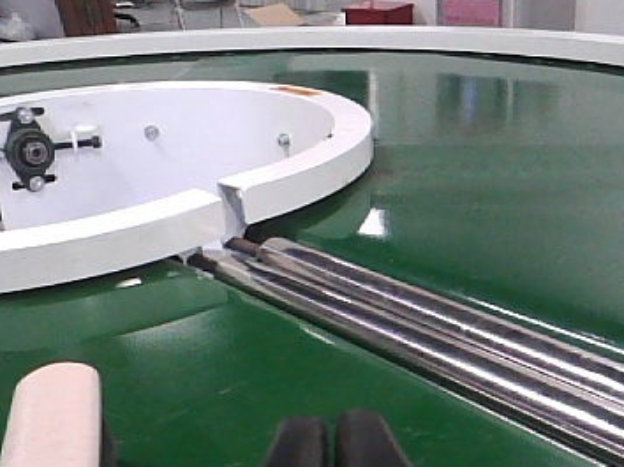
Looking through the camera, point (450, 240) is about 679 millimetres away.
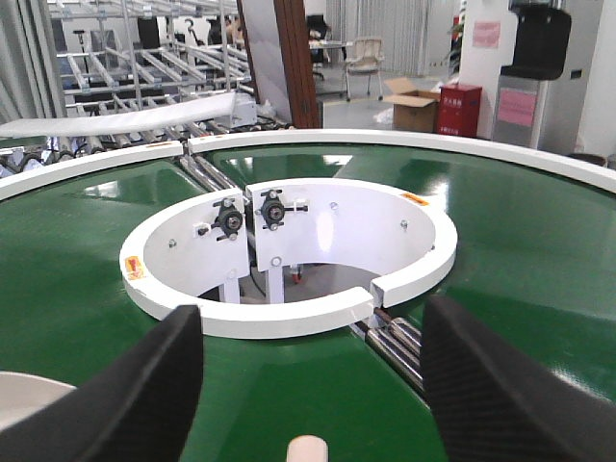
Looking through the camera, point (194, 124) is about 2013 millimetres away.
